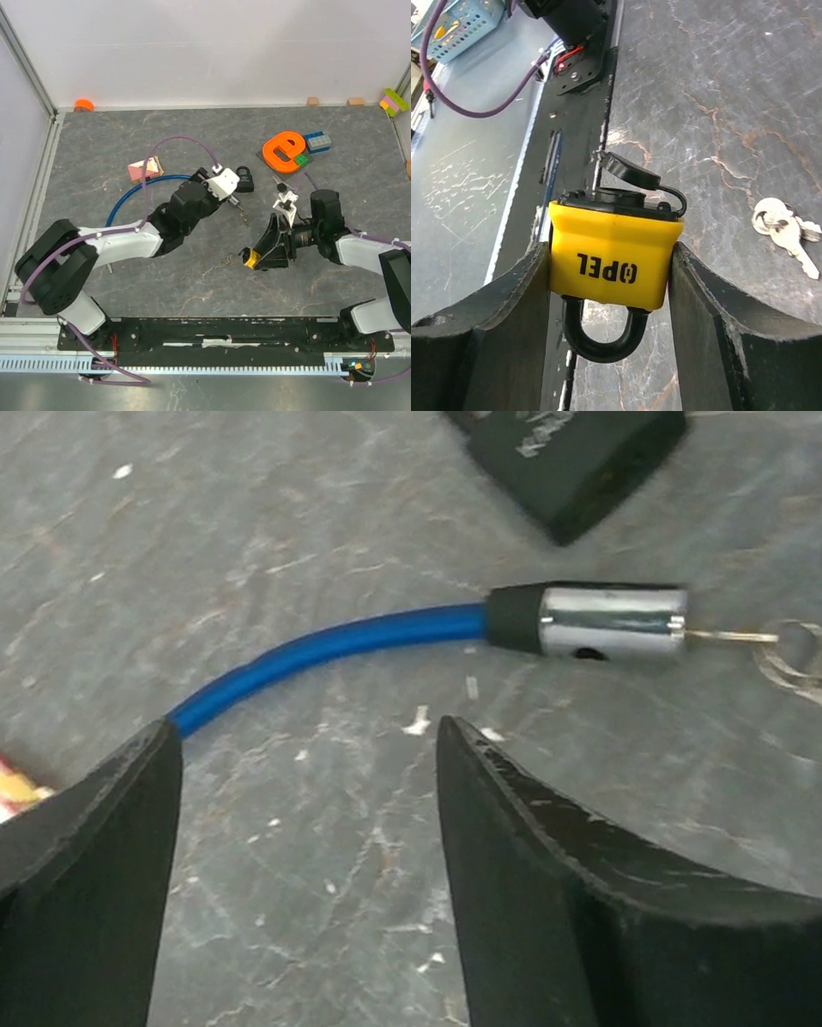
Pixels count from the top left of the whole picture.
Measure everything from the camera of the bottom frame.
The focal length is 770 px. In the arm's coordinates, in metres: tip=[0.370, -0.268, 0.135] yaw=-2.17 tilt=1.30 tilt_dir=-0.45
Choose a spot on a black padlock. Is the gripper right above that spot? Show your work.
Black padlock: at (564, 427)
Going straight down, the gripper lands at: (480, 818)
Gap right in the picture ~ 0.047 m
Gap up in the picture ~ 0.114 m
Picture right, in the arm's axes = (cos(yaw), sin(yaw)) = (cos(-2.17), sin(-2.17)) = (-0.564, -0.826)
Picture up, in the arm's axes = (-sin(yaw), cos(yaw)) = (0.826, -0.564)
Move = gap right * picture right + gap up * picture up = 0.047 * (-0.564, -0.826) + 0.114 * (0.826, -0.564) = (0.068, -0.103) m
New position = tip + move = (0.370, -0.268) + (0.068, -0.103) = (0.438, -0.371) m
Length of the move = sqrt(0.068**2 + (-0.103)**2) = 0.123 m
Lined up (within 0.02 m)? 0.123 >= 0.02, so no
